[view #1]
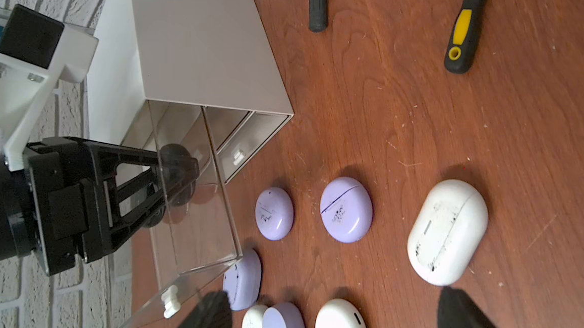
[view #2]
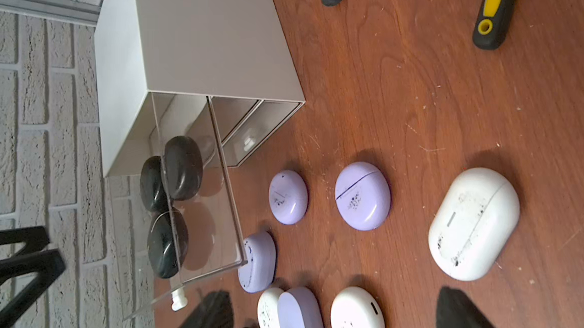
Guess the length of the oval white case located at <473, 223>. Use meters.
0.064 m
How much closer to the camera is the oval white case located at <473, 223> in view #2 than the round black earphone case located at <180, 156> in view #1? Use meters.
0.078 m
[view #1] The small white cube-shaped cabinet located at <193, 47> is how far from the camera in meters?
0.321 m
